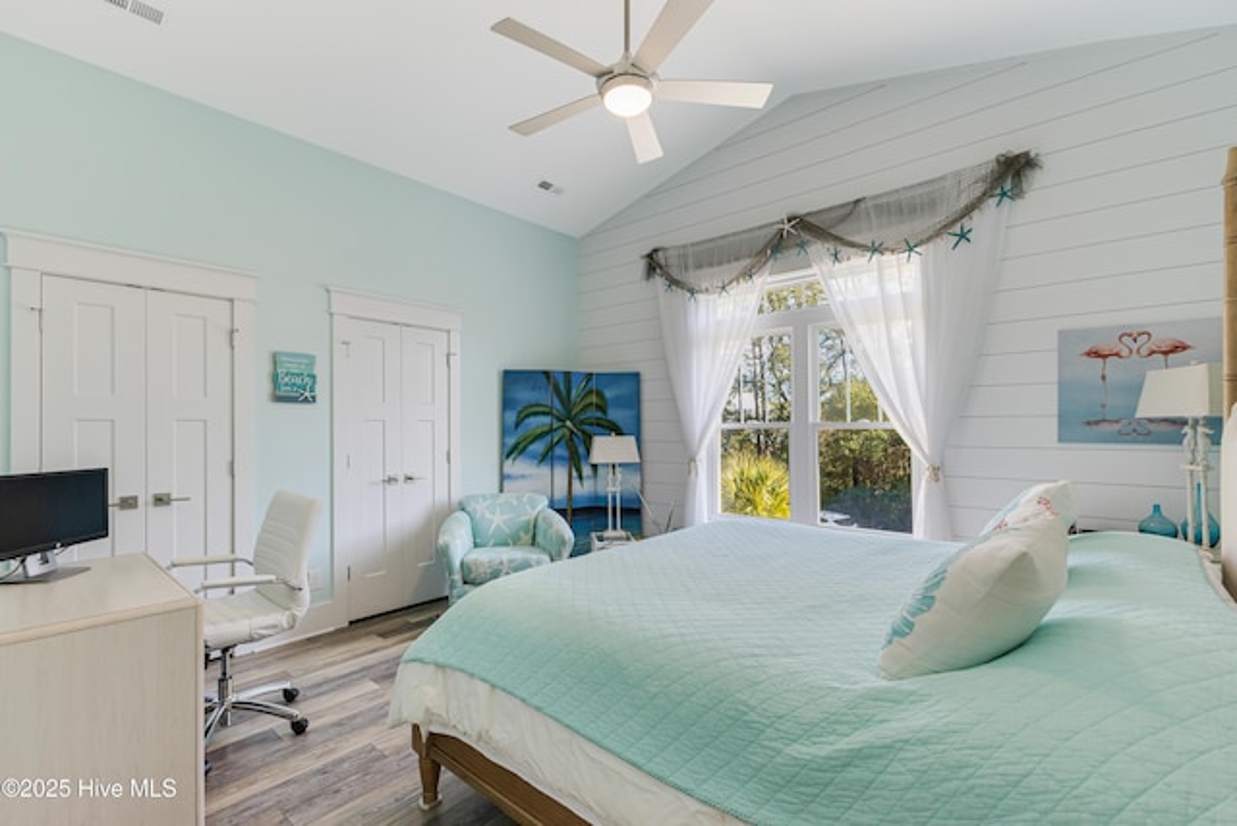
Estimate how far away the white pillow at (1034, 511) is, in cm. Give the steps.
Endpoints: (985, 525), (1074, 521)
Real size ≈ 31.1 cm
Size in the image = √((1074 - 985)² + (525 - 521)²) = 89 px
Focal length ≈ 550 px
Depth = focal length × real size / size in the image = 550 × 31.1 / 89 = 192.2 cm
